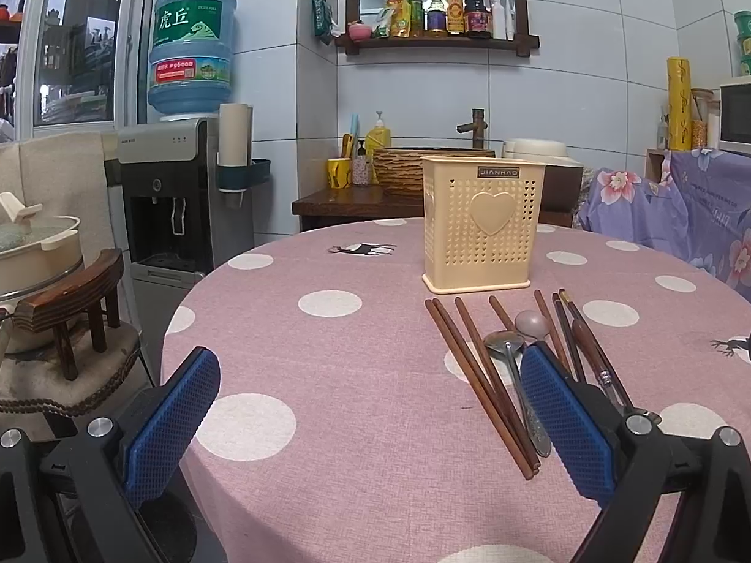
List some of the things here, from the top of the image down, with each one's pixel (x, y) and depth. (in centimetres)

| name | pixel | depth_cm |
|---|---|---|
| brown woven basket | [398, 170] | 104.9 |
| yellow cup | [339, 170] | 131.1 |
| beige plastic utensil holder | [481, 215] | 41.0 |
| black water dispenser | [187, 215] | 93.1 |
| wooden chair | [83, 291] | 38.9 |
| brown wooden chopstick | [455, 342] | 32.0 |
| metal spoon | [504, 346] | 29.4 |
| brown wooden chopstick | [511, 417] | 22.1 |

